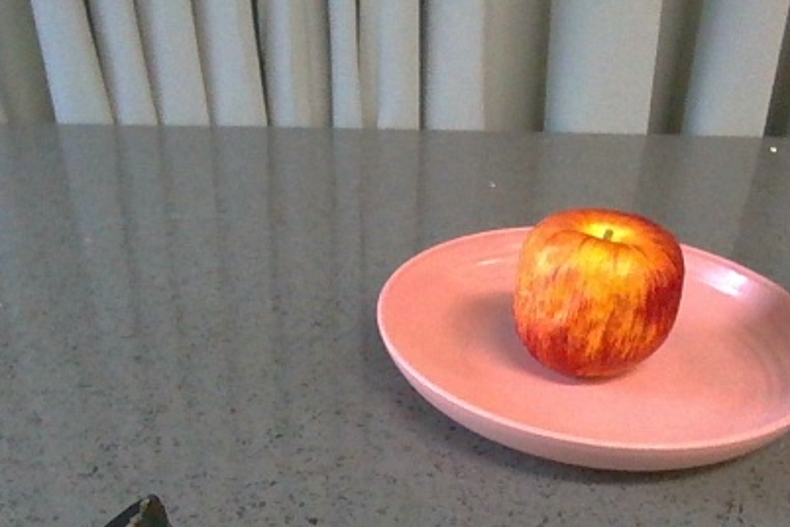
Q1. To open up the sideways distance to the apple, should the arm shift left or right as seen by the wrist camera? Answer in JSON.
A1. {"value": "left"}

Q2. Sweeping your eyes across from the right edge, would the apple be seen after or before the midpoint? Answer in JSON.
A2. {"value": "before"}

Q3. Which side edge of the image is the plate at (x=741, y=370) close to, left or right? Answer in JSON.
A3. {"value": "right"}

